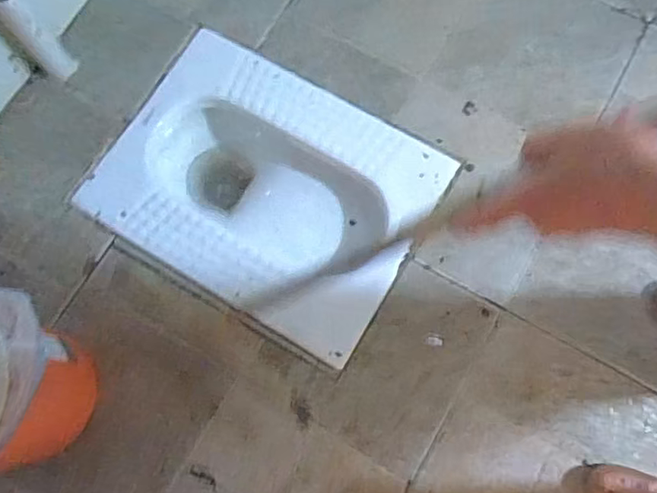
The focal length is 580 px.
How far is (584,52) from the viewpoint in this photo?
40.05 inches

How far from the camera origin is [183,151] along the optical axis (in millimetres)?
1058

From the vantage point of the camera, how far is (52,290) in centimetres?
91.4

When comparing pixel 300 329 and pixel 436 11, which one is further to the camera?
pixel 436 11

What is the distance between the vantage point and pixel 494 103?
0.987m

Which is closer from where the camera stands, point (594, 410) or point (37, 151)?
point (594, 410)

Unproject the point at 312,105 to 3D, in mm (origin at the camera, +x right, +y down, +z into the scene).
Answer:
(-27, -242, 985)

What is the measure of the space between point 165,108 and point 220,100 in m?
0.096

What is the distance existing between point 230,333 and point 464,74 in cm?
59.4

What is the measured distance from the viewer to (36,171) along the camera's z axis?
959 mm

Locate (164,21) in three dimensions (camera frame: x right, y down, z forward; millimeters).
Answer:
(-292, -401, 1025)

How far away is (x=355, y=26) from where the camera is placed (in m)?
1.034

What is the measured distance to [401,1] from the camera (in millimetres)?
1051

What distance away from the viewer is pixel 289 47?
1.016 m

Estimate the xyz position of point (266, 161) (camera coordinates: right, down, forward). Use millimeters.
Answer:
(-115, -158, 1070)

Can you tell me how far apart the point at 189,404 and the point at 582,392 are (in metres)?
0.590

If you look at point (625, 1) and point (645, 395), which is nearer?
point (645, 395)

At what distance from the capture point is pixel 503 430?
85.0 centimetres

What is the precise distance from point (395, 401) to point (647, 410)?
1.214 feet

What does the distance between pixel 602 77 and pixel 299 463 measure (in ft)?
2.683

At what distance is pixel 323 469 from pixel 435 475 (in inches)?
6.37
